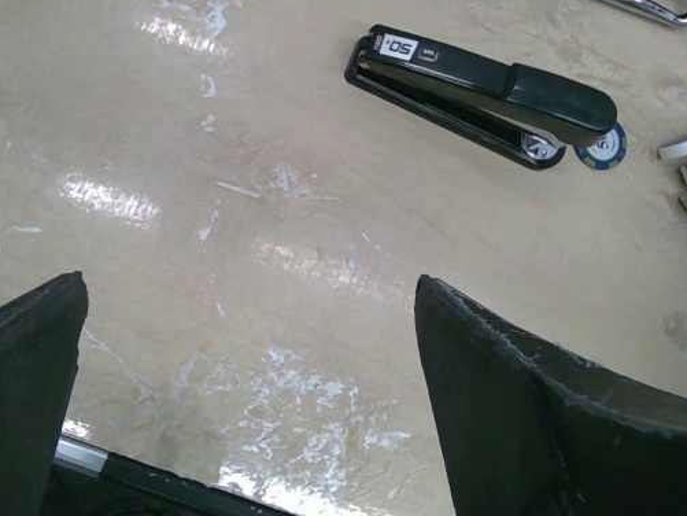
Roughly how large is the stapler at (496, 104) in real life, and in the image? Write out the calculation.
Physical size ≈ 14.3 cm
Endpoints: (354, 51), (596, 141)
Size in pixels = √((596 - 354)² + (141 - 51)²) = 258 px
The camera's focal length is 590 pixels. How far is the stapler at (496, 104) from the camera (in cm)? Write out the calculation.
Distance = focal length · physical size / size in pixels = 590 · 14.3 / 258 = 32.7 cm
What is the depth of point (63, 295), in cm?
13.2
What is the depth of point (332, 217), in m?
0.357
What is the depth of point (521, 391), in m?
0.085
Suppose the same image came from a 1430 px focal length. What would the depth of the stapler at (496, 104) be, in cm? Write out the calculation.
Distance = focal length · physical size / size in pixels = 1430 · 14.3 / 258 = 79.3 cm
